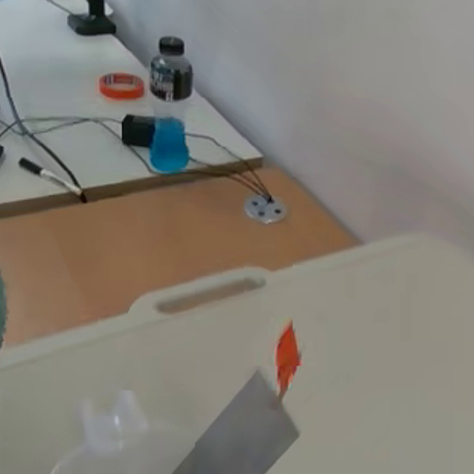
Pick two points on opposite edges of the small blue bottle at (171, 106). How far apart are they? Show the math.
Physical span ~ 22.6 cm
Edge pixels: (171, 37), (171, 171)
Apparent span = 171 - 37 = 134 px
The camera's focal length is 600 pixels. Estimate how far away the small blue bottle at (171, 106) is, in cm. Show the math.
Depth = focal length * physical span / apparent span = 600 * 22.6 / 134 = 101.2 cm
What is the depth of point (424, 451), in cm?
42.9
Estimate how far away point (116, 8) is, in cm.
159.7
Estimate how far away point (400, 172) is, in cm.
87.6
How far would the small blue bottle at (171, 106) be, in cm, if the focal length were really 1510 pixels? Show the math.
Depth = focal length * physical span / apparent span = 1510 * 22.6 / 134 = 254.7 cm
